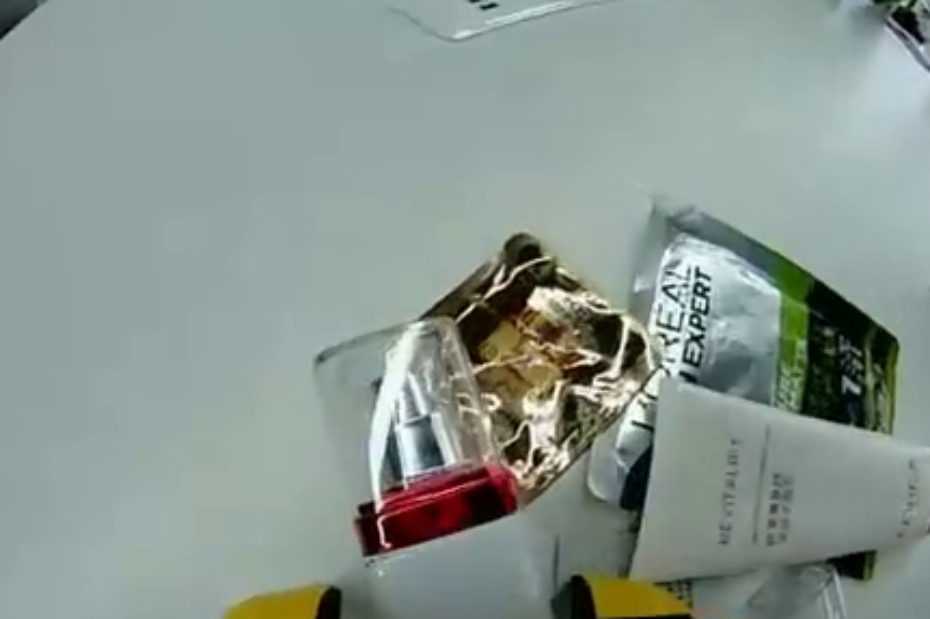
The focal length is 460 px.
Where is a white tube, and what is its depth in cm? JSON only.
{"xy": [760, 484], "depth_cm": 11.1}
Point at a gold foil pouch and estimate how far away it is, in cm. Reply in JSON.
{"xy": [564, 359], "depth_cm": 13.7}
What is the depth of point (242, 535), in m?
0.127
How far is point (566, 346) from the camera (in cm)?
13.8
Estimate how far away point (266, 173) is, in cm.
16.1
